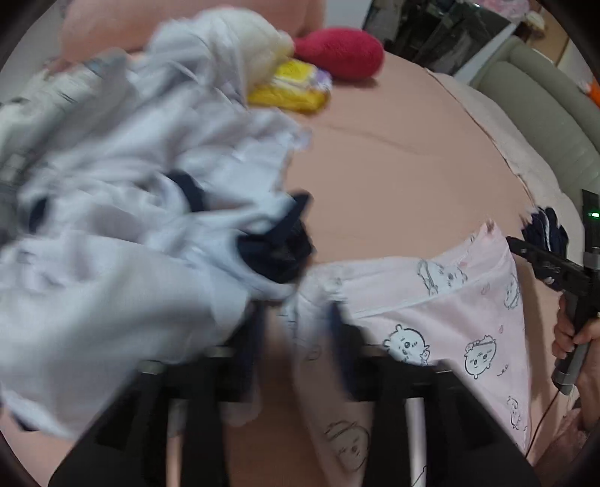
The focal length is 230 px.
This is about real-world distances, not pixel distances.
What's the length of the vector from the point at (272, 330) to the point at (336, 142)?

18.4 centimeters

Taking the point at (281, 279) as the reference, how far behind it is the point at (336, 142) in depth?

10.4 centimeters

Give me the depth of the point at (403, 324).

13.1 centimeters

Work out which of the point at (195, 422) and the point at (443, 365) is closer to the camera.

the point at (195, 422)

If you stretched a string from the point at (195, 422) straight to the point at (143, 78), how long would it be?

18.2 centimeters

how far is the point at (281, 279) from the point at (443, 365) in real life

8.0 centimeters

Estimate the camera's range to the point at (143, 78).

9.5 centimeters

